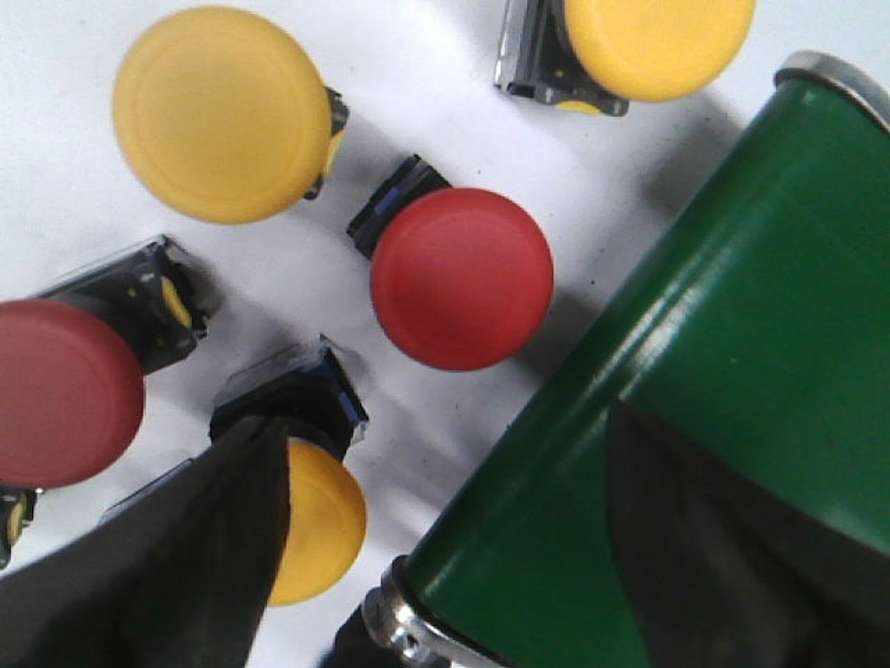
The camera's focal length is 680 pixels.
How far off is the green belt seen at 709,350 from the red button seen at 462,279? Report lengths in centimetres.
6.2 centimetres
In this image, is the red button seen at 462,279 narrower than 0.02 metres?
no
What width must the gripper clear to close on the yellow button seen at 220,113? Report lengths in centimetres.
3.8 centimetres
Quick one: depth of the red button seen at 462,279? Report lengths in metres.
0.137 metres
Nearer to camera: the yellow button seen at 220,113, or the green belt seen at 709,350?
the yellow button
